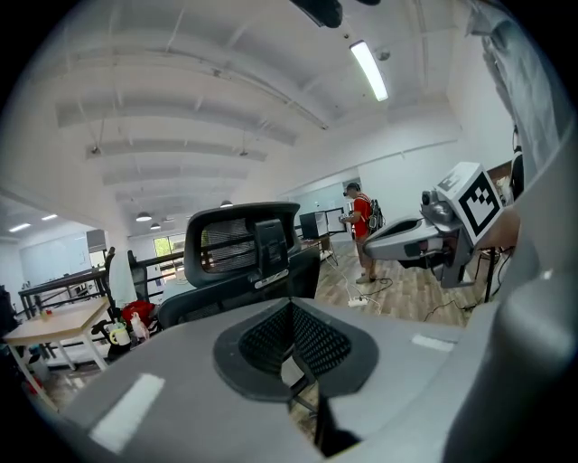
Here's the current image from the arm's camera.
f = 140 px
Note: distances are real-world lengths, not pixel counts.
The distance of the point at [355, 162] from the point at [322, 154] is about 95cm.
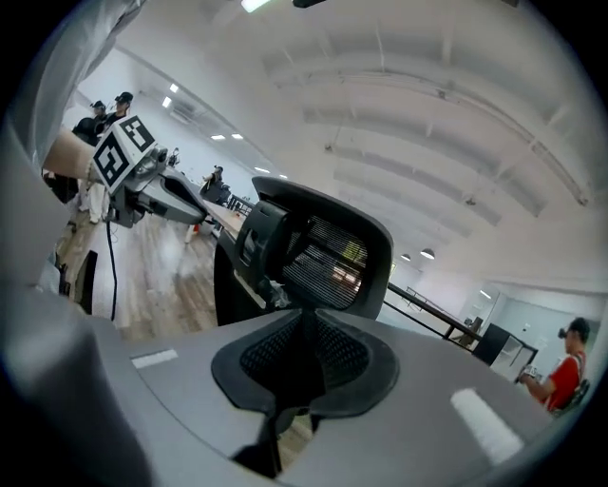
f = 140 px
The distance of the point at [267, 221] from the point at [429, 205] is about 525cm.
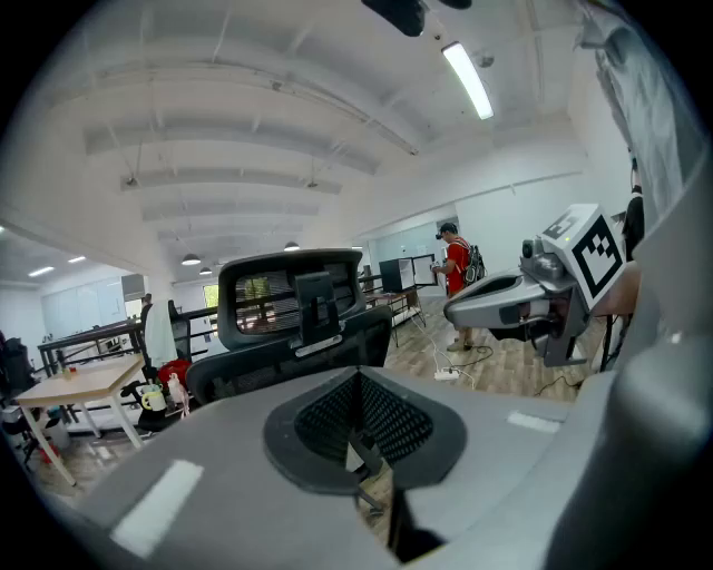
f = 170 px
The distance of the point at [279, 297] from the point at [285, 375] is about 15cm.
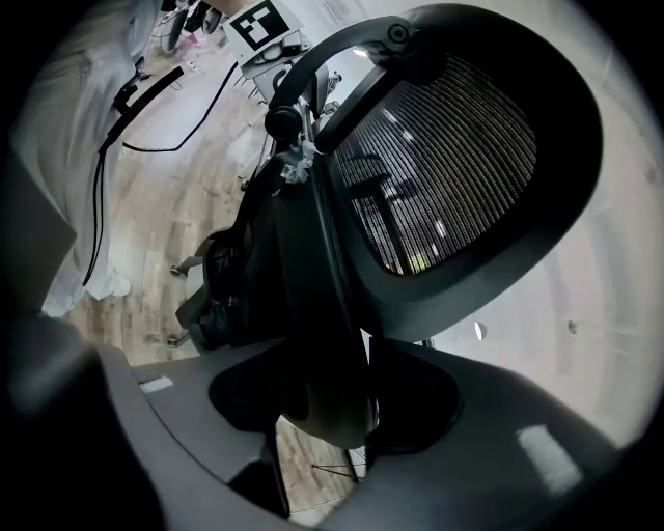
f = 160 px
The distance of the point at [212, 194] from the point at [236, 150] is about 74cm.
